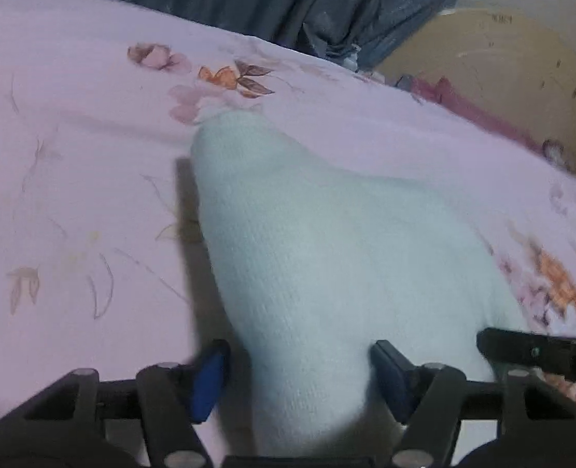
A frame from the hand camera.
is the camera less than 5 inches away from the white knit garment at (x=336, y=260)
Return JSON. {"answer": false}
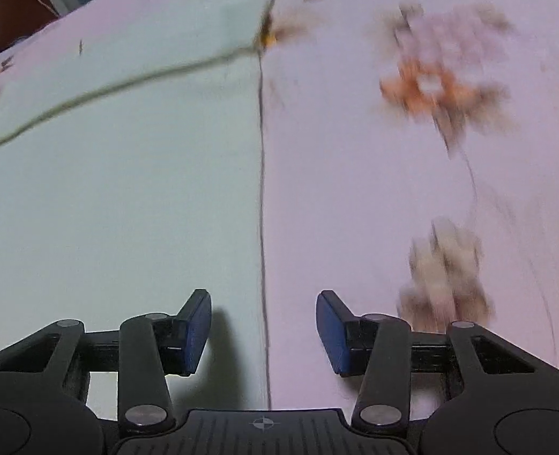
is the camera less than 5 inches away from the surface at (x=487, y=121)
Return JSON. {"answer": false}
